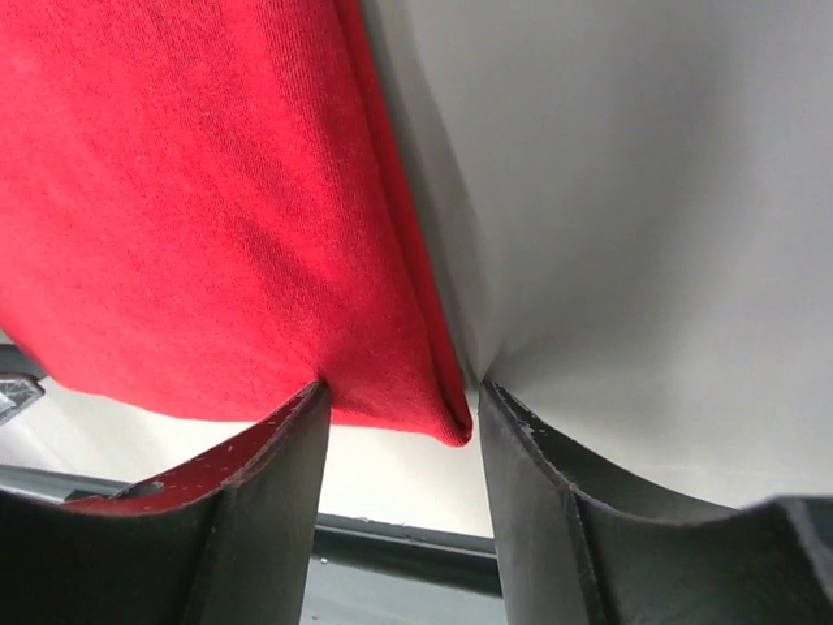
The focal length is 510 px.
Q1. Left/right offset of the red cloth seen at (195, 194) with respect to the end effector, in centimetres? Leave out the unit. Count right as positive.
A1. -4.9

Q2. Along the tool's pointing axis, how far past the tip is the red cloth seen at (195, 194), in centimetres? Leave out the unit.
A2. 2.0

